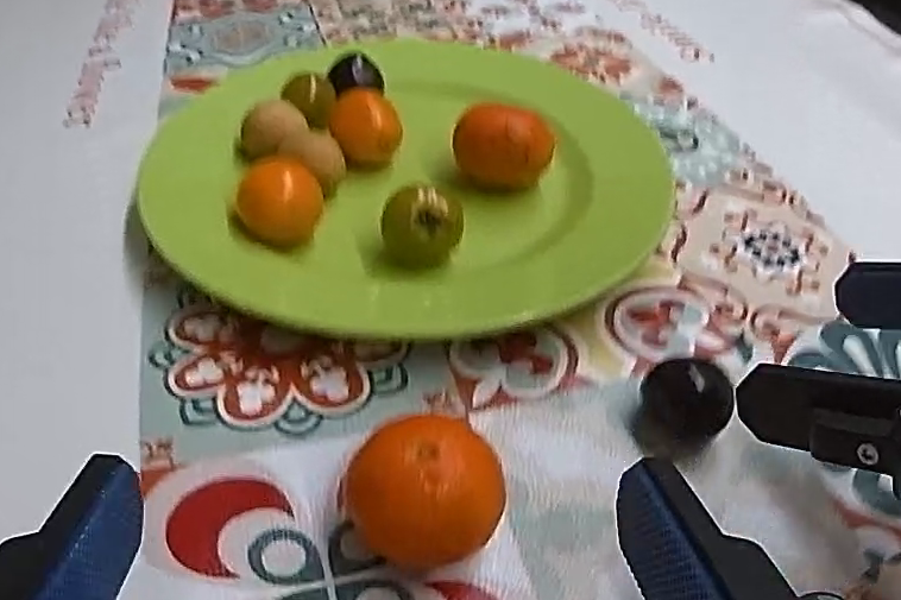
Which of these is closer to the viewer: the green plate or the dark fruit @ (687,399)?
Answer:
The dark fruit
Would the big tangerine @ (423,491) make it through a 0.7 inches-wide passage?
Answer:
Nope
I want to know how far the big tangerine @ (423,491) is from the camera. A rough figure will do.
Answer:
6 inches
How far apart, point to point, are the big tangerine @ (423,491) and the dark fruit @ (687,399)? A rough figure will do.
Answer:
3 inches
